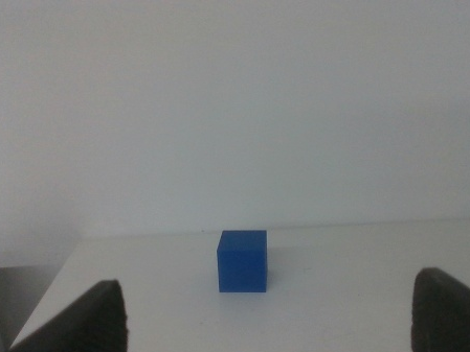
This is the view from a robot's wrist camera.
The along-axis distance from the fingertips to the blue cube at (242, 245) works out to 13.9 inches.
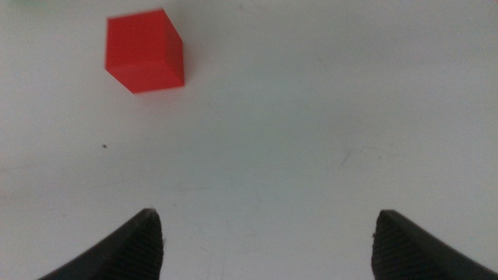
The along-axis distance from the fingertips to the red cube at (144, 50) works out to 7.7 inches.
